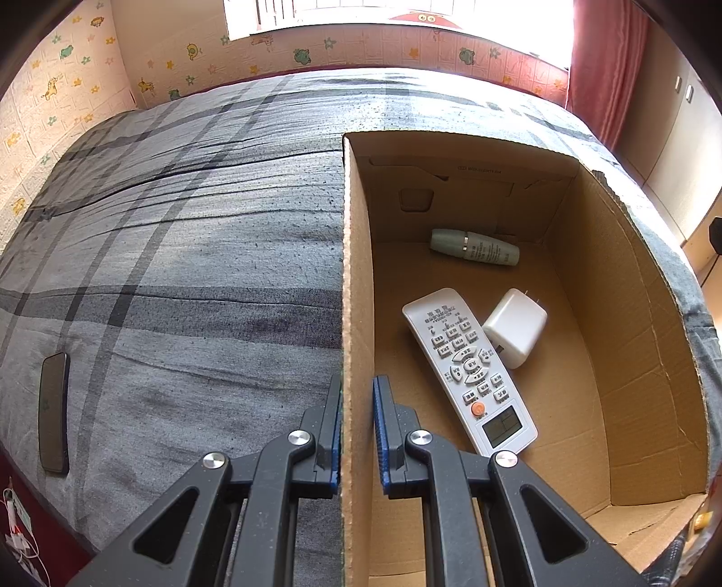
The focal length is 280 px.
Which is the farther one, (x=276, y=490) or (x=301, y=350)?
(x=301, y=350)

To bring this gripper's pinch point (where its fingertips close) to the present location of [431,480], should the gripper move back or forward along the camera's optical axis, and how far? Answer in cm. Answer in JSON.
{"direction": "back", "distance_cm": 6.8}

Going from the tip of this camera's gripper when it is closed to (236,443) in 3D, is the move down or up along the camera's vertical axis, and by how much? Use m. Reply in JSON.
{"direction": "down", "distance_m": 0.057}

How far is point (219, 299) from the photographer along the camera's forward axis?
23.2 centimetres

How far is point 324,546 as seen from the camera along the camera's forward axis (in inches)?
5.20

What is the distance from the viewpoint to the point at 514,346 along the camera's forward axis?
0.17 m

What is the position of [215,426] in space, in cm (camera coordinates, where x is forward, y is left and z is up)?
(17.3, 10.2, -8.3)

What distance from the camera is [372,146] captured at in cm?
17.9

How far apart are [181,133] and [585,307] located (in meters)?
0.80

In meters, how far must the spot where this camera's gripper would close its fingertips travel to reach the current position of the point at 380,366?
0.07

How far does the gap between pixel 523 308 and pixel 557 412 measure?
3.56 inches

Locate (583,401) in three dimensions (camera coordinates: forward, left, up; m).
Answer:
(0.169, -0.193, -0.075)

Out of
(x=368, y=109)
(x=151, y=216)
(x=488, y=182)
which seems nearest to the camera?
(x=488, y=182)

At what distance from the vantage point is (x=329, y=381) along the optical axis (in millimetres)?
192

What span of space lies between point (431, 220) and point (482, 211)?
5.0 cm

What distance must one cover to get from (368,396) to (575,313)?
23.0 centimetres

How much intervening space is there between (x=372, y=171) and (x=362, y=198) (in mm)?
45

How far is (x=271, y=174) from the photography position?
33.3 centimetres

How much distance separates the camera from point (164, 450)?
15.9cm

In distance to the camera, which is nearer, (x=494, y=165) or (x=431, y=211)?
(x=494, y=165)

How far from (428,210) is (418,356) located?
126mm

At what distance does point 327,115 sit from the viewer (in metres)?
0.43

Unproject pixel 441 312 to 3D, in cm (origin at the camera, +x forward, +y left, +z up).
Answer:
(19.3, -6.1, 0.0)

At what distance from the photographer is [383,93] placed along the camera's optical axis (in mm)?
489

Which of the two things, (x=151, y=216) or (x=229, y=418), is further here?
(x=151, y=216)

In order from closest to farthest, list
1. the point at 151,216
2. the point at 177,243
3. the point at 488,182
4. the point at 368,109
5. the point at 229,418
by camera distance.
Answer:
the point at 229,418
the point at 488,182
the point at 177,243
the point at 151,216
the point at 368,109

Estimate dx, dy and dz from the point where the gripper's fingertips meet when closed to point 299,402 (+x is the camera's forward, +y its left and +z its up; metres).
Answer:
(0.054, 0.039, -0.027)
